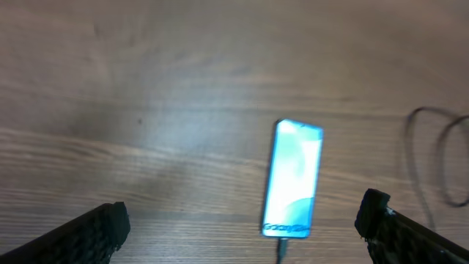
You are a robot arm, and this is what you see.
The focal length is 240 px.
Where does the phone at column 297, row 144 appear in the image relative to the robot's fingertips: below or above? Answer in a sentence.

The phone at column 297, row 144 appears above the robot's fingertips in the image.

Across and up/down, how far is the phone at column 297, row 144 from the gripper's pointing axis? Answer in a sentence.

It's 8.7 cm right and 8.8 cm down in the gripper's frame.

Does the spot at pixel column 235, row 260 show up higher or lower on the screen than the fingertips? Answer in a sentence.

In the frame, the spot at pixel column 235, row 260 appears lower than the fingertips.

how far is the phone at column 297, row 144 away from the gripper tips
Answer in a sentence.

The phone is 25.3 cm away.

